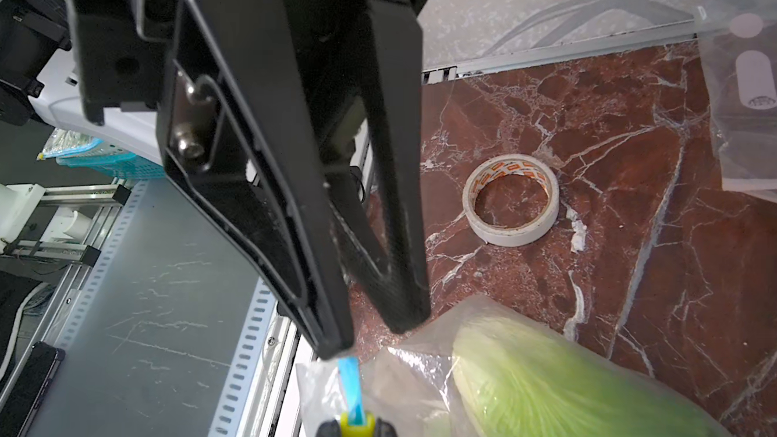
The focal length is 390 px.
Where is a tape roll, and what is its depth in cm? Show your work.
Location: (507, 165)
Endpoints: (511, 154), (511, 246)
Size in pixels = 246 - 154 = 92 px
Actual size ≈ 9.7 cm
Depth = focal length * actual size / size in pixels = 390 * 9.7 / 92 = 41.1 cm
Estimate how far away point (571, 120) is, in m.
0.439
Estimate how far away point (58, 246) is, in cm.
74.0
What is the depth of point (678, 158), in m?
0.375
